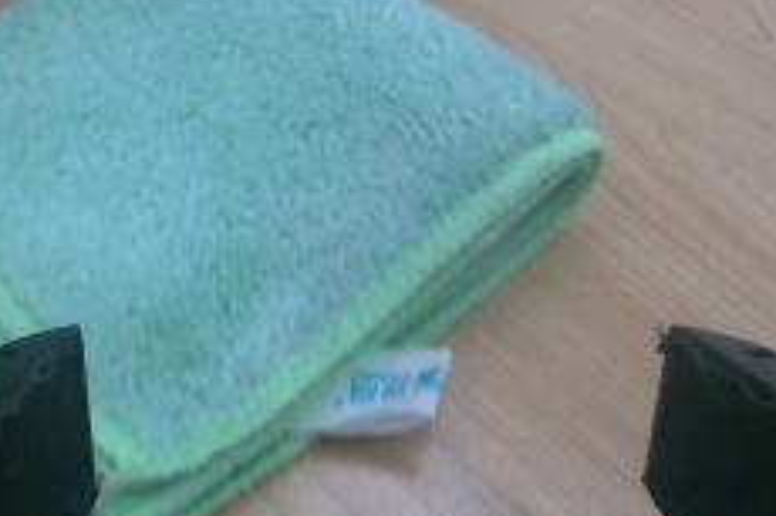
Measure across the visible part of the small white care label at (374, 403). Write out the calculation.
Physical size ≈ 1.5 cm
Opposite edges: (374, 355), (374, 436)
Size in the image = 436 − 355 = 81 px
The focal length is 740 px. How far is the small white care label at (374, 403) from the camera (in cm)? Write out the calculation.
Distance = focal length × physical size / size in the image = 740 × 1.5 / 81 = 13.7 cm
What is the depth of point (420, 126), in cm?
14.8
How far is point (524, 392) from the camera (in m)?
0.15
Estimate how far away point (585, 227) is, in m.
0.17
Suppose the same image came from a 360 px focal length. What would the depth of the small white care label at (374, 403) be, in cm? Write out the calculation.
Distance = focal length × physical size / size in the image = 360 × 1.5 / 81 = 6.7 cm
